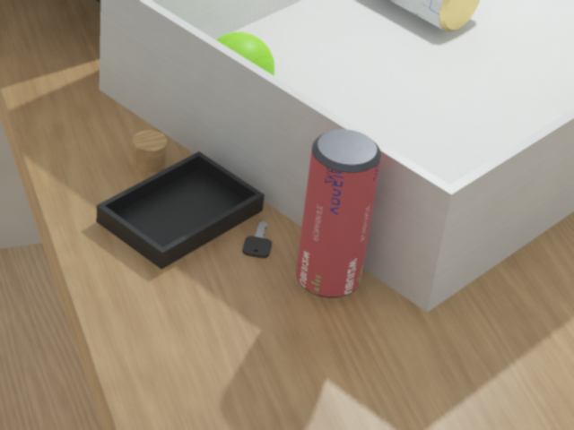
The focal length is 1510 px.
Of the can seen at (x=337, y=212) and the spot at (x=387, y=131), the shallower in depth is the can seen at (x=337, y=212).
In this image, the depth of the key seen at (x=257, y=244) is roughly 125 cm.
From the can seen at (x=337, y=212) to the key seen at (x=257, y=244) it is 12 cm.
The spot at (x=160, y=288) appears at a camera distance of 120 cm.
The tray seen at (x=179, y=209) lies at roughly 128 cm from the camera.
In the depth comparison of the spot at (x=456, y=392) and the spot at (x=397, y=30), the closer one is the spot at (x=456, y=392).
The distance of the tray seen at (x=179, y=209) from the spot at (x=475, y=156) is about 28 cm.
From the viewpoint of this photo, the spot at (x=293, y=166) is 125 cm away.
